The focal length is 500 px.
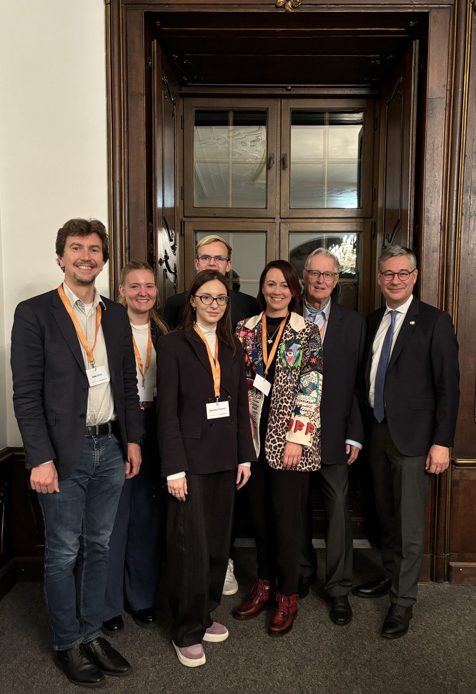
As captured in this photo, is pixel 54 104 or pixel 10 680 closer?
pixel 10 680

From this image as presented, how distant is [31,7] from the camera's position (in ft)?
8.96

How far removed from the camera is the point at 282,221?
388 cm

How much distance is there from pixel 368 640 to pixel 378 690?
0.33 metres

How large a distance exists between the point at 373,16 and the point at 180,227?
1.84 metres

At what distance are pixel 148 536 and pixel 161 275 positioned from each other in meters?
1.61

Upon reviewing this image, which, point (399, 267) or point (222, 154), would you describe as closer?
point (399, 267)

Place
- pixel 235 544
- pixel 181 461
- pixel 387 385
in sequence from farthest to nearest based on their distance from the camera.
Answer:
pixel 235 544 → pixel 387 385 → pixel 181 461

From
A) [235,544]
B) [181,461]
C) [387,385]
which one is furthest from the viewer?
[235,544]

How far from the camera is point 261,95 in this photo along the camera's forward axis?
3.73 metres

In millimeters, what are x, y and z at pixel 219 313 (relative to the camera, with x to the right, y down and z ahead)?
(-81, -146, 2170)

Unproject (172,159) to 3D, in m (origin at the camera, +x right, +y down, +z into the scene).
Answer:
(-0.46, -1.32, 3.51)

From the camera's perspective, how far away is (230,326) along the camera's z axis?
2.30m

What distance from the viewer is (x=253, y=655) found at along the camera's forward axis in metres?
2.24

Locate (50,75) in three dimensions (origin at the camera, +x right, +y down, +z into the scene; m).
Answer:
(-1.05, -1.51, 2.77)

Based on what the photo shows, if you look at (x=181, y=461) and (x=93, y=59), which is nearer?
(x=181, y=461)

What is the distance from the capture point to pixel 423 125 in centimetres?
289

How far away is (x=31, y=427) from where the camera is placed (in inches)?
74.0

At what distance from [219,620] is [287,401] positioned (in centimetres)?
118

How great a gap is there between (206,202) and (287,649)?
9.92 ft

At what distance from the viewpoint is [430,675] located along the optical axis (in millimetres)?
2129

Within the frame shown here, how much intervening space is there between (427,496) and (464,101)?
221 centimetres

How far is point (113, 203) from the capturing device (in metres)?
2.83
